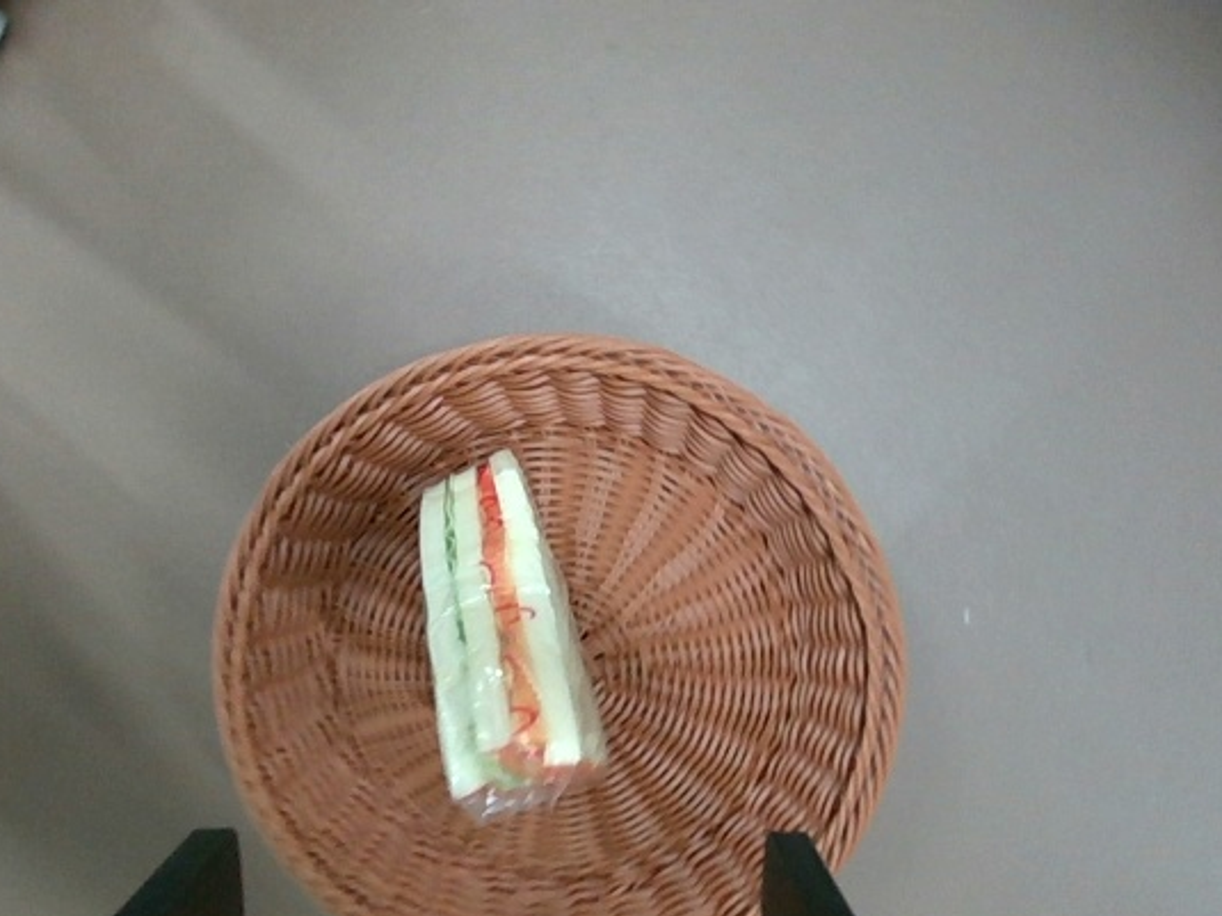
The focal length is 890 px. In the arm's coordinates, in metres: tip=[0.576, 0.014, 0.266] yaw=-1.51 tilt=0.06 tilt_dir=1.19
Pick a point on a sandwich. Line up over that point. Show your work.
Sandwich: pixel (499, 640)
Going straight down, the gripper lands at: (563, 636)
Gap right in the picture: about -0.024 m
Gap up in the picture: about -0.001 m
Picture right, in the arm's axes = (cos(yaw), sin(yaw)) = (cos(-1.51), sin(-1.51)) = (0.061, -0.998)
Picture up, in the arm's axes = (-sin(yaw), cos(yaw)) = (0.998, 0.061)
Move = gap right * picture right + gap up * picture up = -0.024 * (0.061, -0.998) + (-0.001) * (0.998, 0.061) = (-0.002, 0.024) m
Goal = tip + move = (0.576, 0.014) + (-0.002, 0.024) = (0.574, 0.038) m
Distance to move = sqrt((-0.002)^2 + 0.024^2) = 0.024 m
Lined up before moving (within 0.02 m)? 0.024 >= 0.02, so no
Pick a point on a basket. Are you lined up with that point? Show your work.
Basket: pixel (752, 686)
Going straight down, the gripper lands at: (563, 636)
Gap right in the picture: about 0.083 m
Gap up in the picture: about -0.042 m
Picture right, in the arm's axes = (cos(yaw), sin(yaw)) = (cos(-1.51), sin(-1.51)) = (0.061, -0.998)
Picture up, in the arm's axes = (-sin(yaw), cos(yaw)) = (0.998, 0.061)
Move = gap right * picture right + gap up * picture up = 0.083 * (0.061, -0.998) + (-0.042) * (0.998, 0.061) = (-0.037, -0.085) m
Goal = tip + move = (0.576, 0.014) + (-0.037, -0.085) = (0.539, -0.071) m
Distance to move = sqrt((-0.037)^2 + (-0.085)^2) = 0.093 m
Lined up (within 0.02 m)? 0.093 >= 0.02, so no
